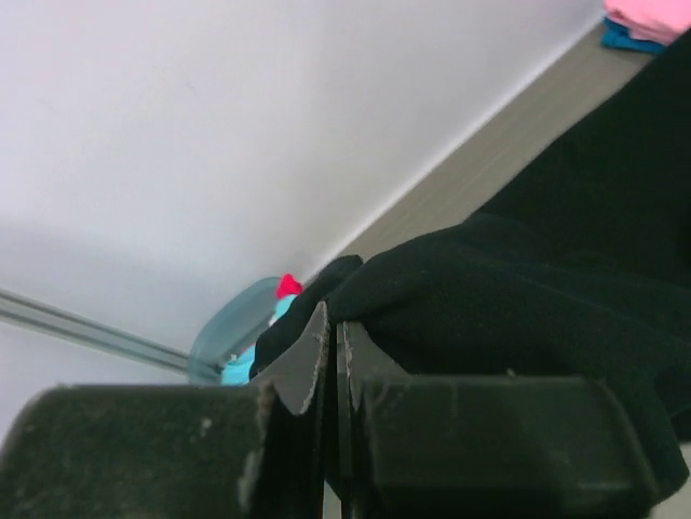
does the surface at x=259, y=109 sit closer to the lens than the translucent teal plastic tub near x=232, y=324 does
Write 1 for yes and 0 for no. 1
